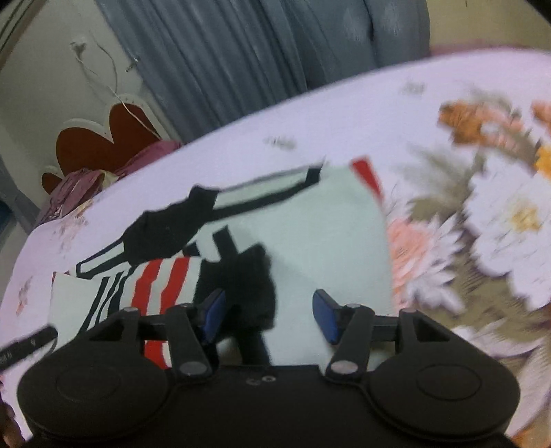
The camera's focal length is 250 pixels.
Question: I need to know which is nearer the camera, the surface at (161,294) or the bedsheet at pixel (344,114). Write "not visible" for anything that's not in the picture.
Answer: The surface at (161,294).

